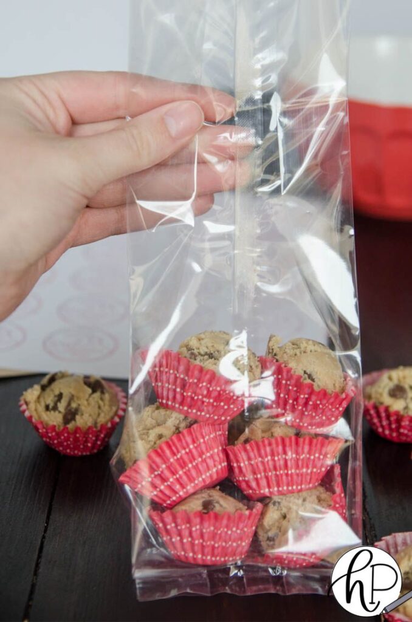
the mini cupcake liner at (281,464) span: 1.6 inches
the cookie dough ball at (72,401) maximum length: 1.7 inches
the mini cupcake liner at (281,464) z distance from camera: 15.9 inches
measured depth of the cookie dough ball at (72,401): 19.4 inches
